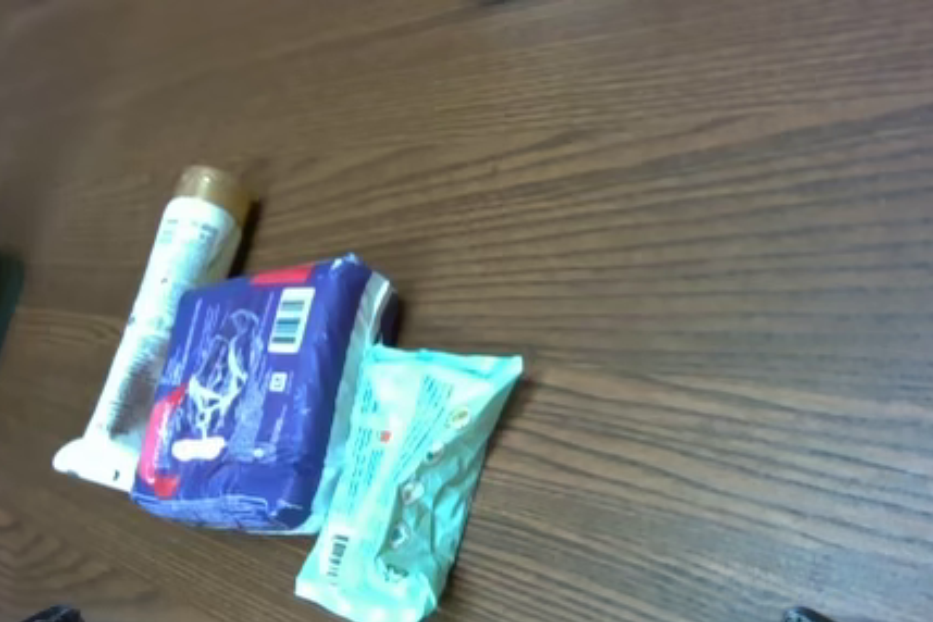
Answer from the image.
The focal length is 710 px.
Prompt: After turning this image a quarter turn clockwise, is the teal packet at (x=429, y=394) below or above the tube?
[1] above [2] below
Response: 2

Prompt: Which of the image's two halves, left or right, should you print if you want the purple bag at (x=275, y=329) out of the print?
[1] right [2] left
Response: 1

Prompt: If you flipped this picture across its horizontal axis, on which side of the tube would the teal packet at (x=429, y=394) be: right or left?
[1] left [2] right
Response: 2

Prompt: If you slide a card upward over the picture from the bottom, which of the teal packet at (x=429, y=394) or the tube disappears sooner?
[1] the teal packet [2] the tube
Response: 1

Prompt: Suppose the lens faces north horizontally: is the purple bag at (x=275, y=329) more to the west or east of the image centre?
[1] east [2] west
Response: 2

